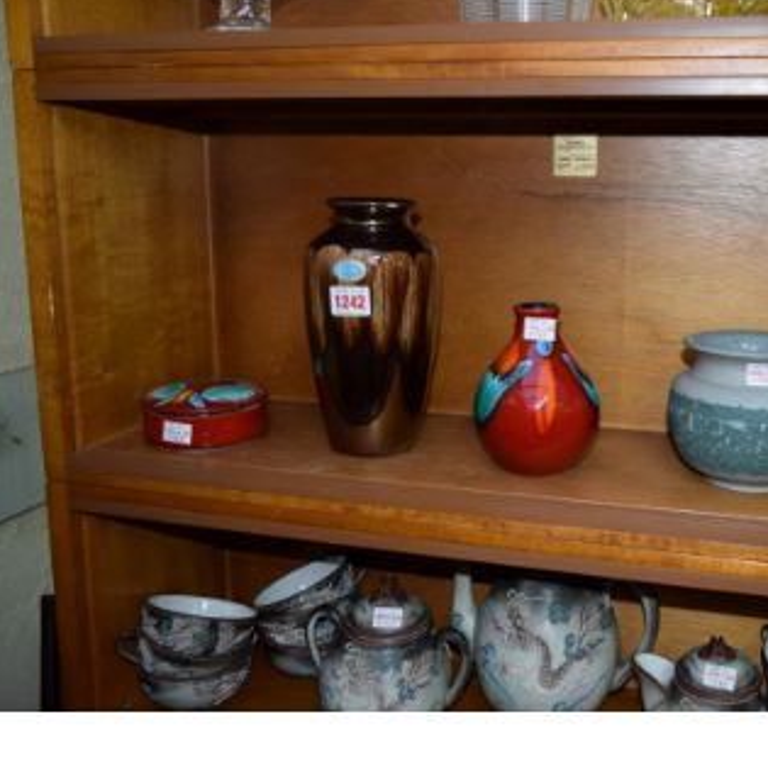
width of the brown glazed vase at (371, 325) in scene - 12 centimeters
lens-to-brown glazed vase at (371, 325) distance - 101 centimeters
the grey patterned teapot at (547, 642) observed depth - 107 centimeters
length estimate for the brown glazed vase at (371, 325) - 24 centimeters
